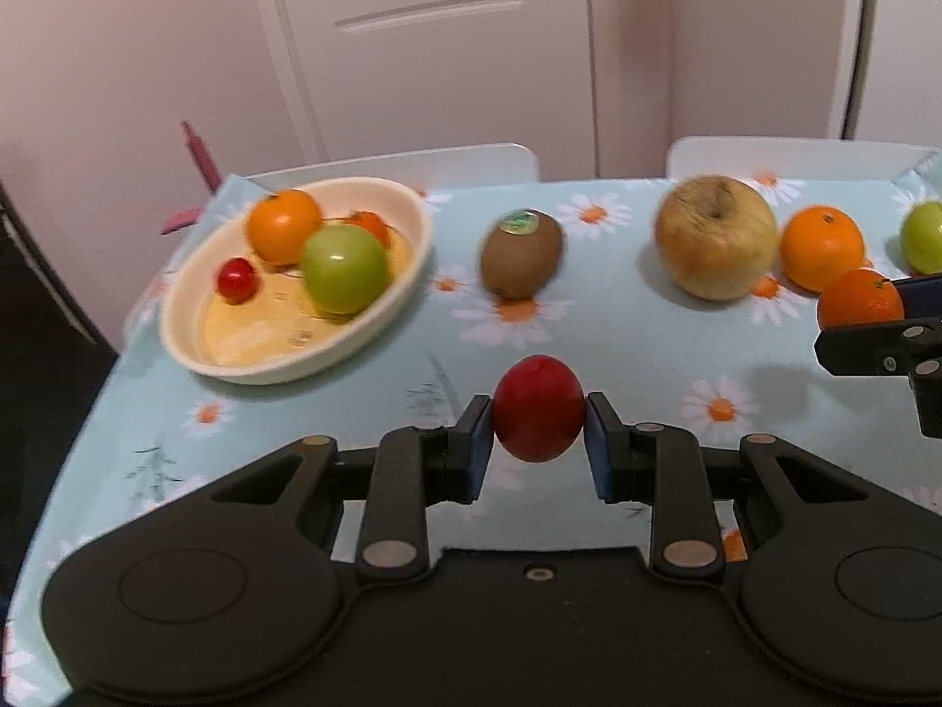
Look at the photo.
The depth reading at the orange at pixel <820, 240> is 269 millimetres.
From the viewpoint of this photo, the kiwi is 294 millimetres away.
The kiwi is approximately 45 millimetres in width.
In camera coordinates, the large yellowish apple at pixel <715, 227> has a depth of 257 millimetres.
